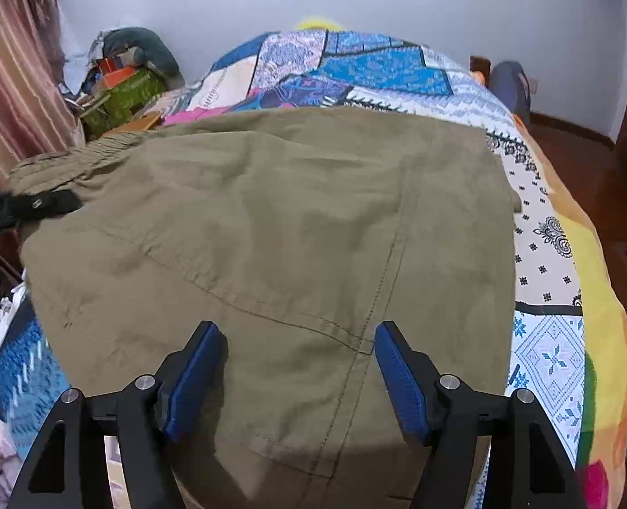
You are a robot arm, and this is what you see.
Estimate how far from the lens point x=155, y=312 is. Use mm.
117 mm
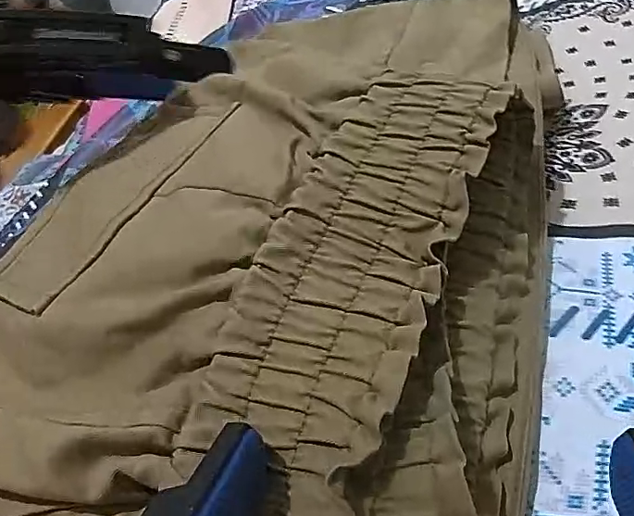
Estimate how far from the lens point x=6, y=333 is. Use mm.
161 mm
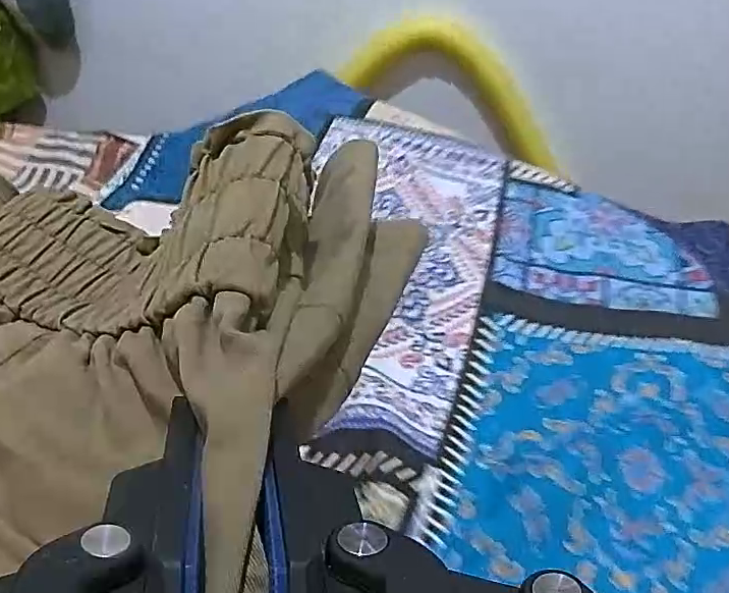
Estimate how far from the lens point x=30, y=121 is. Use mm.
1462 mm
